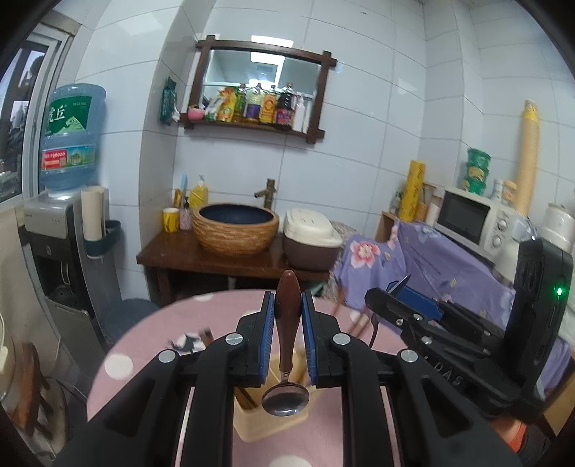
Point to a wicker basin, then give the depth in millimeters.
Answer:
(235,230), 792 millimeters

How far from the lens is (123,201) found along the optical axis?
2.282ft

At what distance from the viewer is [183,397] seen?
0.198 feet

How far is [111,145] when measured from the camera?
0.599 meters

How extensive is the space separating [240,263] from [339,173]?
30.59 inches

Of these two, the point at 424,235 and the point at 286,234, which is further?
the point at 424,235

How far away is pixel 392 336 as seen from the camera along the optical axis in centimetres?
54.9

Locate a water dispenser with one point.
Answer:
(58, 230)

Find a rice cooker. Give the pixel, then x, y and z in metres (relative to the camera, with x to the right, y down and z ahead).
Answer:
(311, 239), at (0.083, -0.006, 0.791)

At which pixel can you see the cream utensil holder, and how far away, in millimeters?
(252,428), 222 millimeters

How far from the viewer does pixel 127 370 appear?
30.2 cm

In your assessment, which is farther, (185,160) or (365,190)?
(365,190)

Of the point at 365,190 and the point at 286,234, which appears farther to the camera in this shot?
the point at 365,190

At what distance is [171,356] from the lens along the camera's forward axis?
0.214 ft

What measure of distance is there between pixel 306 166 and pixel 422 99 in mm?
1008

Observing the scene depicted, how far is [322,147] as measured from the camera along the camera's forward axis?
3.752 feet

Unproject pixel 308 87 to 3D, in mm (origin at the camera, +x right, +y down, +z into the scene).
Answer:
(114, -850, 1002)

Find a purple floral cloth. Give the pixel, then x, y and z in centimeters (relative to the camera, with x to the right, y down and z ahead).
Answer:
(449,273), at (69.9, 14.0, 76.1)

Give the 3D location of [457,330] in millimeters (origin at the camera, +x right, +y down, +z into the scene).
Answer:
(146, 77, 137)

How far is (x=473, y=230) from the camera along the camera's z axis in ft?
2.435

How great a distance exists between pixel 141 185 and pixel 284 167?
0.737 meters

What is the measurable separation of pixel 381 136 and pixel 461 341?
4.462 feet

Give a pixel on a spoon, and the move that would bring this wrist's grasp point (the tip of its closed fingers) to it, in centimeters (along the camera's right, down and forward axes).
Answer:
[286,323], offset (0.0, 1.0, -1.6)
